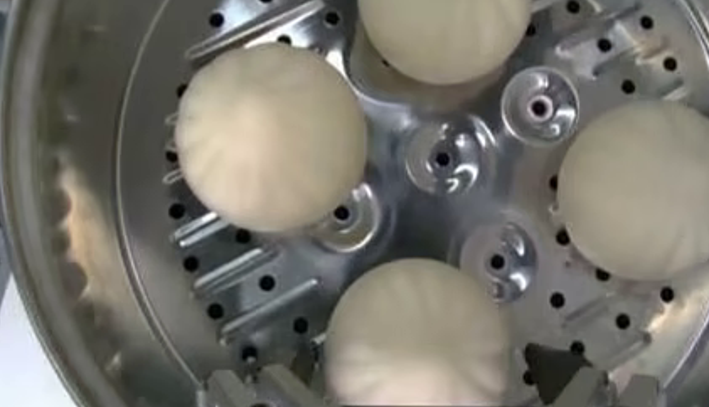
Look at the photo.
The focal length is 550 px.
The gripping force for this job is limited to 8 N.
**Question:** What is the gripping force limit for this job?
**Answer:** 8 N

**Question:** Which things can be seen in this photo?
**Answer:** Four pleated buns, a metal steamer with a perforated base, and parts of a dark gripper are in view.

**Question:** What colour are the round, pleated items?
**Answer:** They are a creamy off-white.

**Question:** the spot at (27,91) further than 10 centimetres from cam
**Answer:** Yes

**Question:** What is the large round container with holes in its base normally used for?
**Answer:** It is normally used for steaming food.

